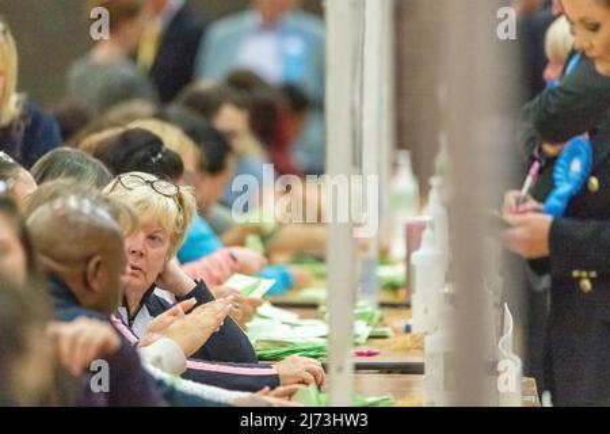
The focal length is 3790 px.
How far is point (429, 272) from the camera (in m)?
9.136
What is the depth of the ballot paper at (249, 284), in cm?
931.2
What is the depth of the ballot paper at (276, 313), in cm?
975.3
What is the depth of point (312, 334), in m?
9.238
